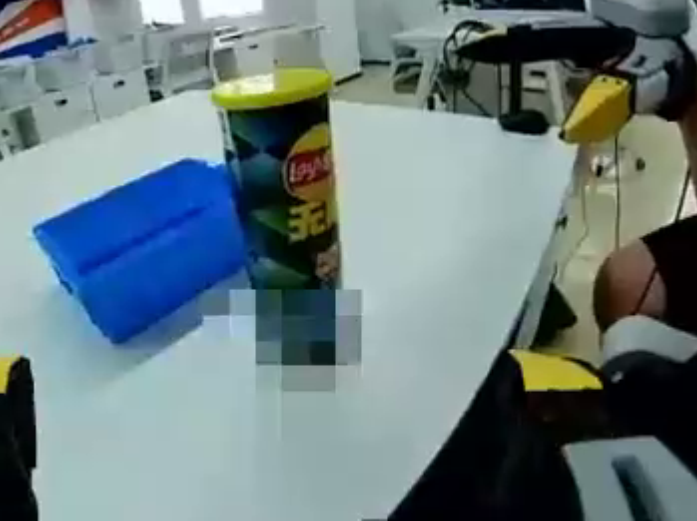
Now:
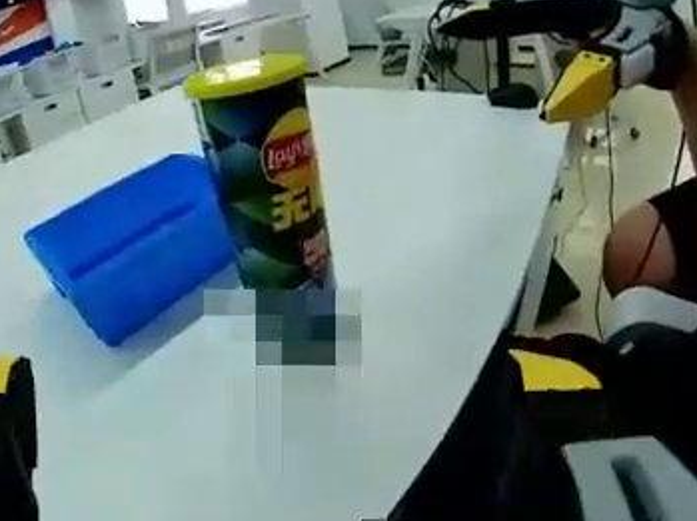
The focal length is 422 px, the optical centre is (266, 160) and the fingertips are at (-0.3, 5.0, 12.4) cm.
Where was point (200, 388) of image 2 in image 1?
[204, 388]
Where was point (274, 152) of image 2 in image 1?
[296, 165]
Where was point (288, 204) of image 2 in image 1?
[305, 217]
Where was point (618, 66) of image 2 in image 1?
[633, 90]
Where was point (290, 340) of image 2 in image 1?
[292, 342]
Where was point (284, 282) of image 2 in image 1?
[293, 288]
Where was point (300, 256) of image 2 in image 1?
[312, 267]
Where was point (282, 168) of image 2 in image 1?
[302, 181]
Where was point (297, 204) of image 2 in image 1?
[314, 217]
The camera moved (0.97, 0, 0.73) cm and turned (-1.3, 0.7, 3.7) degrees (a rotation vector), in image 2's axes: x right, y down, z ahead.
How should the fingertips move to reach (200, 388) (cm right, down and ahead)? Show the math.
In image 1: (204, 388)
Lens distortion: too large to triangulate
Depth ≈ 27.6 cm
Right of the camera ≈ -4.8 cm
Down from the camera ≈ 16.8 cm
From the fingertips = (right, down, depth) - fingertips = (-4.8, 16.8, 27.6) - (-0.3, 5.0, 12.4) = (-4.5, 11.8, 15.2) cm
Would the fingertips close on that exact spot? no
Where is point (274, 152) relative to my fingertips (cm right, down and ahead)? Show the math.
In image 1: (296, 165)
Lens distortion: small
Without the rotation = (296, 165) rotated by (1.3, -0.7, -3.7) degrees = (291, 154)
Disparity in x = 291 - 274 = 17 px
Pixels from centre = 291 - 266 = 25 px
Depth = (focal length · move right - pixels from centre · move ahead) / disparity = (422 · 0.97 - 25 · 0.73) / 17 = (409.34 - 18.25) / 17 = 391.09 / 17 = 23.0 cm
Right of the camera = (x - centre x) · depth / focal length = (274 - 266) · 23.0 / 422 = 0.4 cm
Down from the camera = (y - centre y) · depth / focal length = (152 - 160) · 23.0 / 422 = -0.4 cm
From the fingertips = (right, down, depth) - fingertips = (0.4, -0.4, 23.0) - (-0.3, 5.0, 12.4) = (0.7, -5.4, 10.6) cm
Would the fingertips close on that exact spot? no
